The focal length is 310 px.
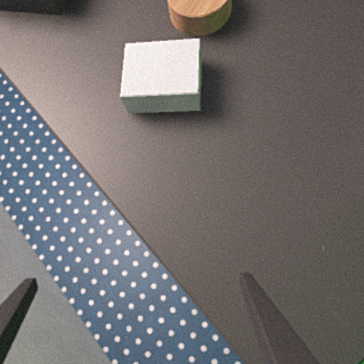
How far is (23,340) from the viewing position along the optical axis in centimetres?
60.5

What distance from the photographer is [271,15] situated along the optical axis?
26.9 centimetres

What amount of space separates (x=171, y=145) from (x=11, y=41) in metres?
0.188

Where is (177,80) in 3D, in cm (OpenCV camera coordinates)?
(-0.4, -7.2, 23.1)

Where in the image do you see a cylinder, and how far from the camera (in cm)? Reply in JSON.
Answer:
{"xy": [200, 0], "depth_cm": 25.6}

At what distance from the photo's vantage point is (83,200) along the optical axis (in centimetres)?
102.9

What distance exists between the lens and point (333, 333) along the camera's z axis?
187 mm

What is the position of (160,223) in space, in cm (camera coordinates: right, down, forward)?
(-1.6, 3.0, 22.1)

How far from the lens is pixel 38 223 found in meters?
1.019

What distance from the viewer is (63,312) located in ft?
2.760

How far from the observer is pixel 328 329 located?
18.8 cm

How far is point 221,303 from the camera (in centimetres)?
19.9

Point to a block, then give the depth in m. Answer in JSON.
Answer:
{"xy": [162, 77], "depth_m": 0.233}
